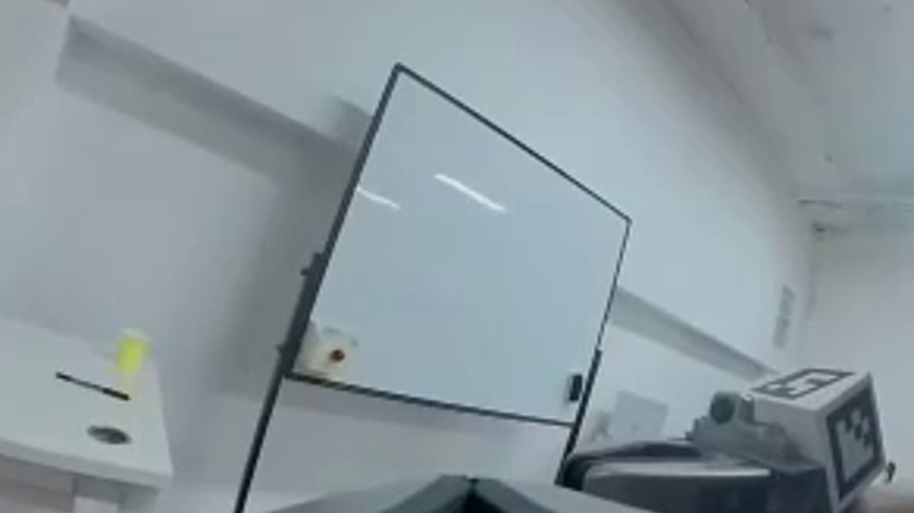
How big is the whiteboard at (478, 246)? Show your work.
Real size ≈ 86.5 cm
Edges: (429, 401), (512, 142)
Size in pixels = √((512 − 429)² + (401 − 142)²) = 272 px
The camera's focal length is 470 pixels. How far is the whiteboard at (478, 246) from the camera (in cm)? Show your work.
Depth = focal length × real size ÷ size in pixels = 470 × 86.5 ÷ 272 = 149.5 cm
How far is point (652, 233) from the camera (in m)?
2.382
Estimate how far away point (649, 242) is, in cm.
236.3
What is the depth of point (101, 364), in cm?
82.6
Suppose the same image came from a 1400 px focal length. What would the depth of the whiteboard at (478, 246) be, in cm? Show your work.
Depth = focal length × real size ÷ size in pixels = 1400 × 86.5 ÷ 272 = 445.2 cm
